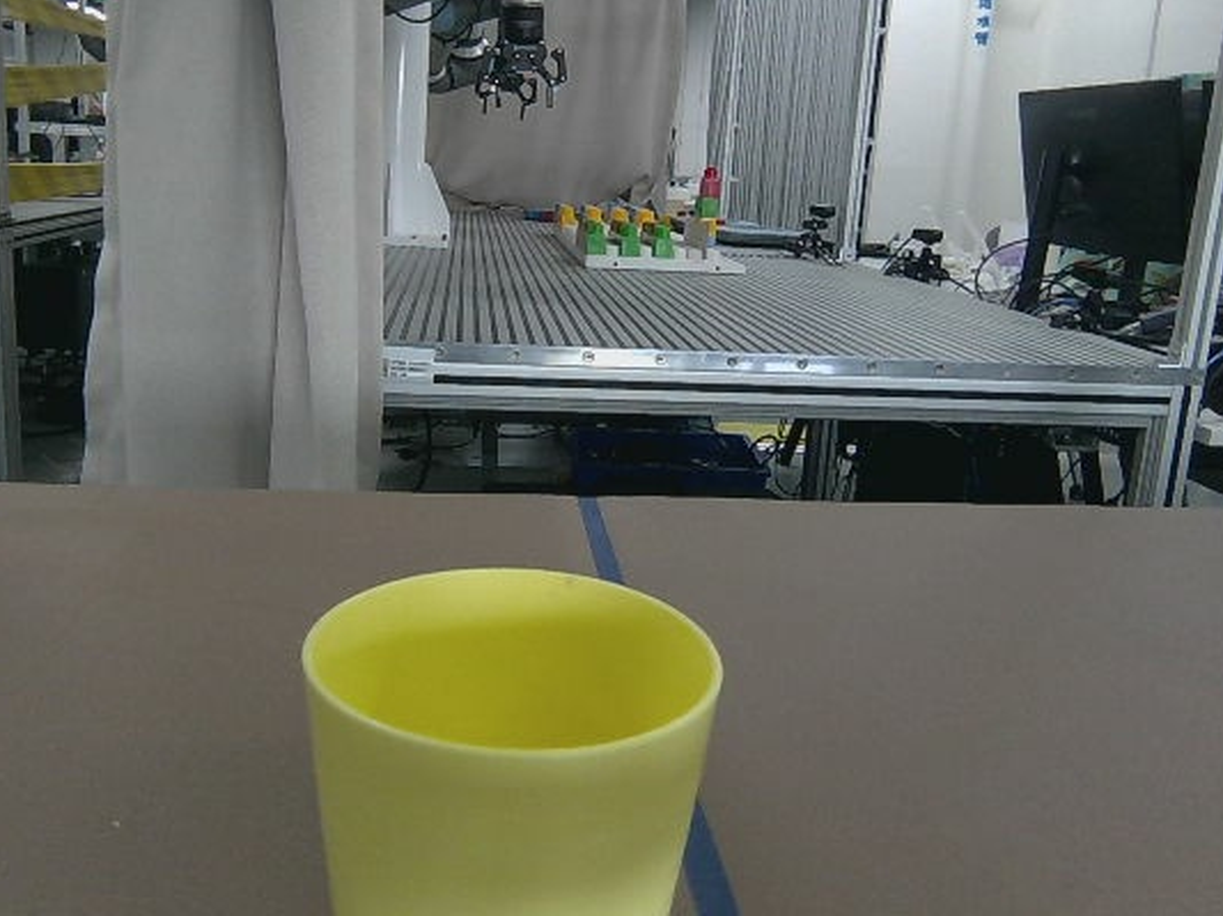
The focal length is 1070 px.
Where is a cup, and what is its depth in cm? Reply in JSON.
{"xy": [512, 719], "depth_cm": 24.4}
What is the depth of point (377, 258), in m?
1.068
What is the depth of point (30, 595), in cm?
41.4
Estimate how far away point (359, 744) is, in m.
0.181
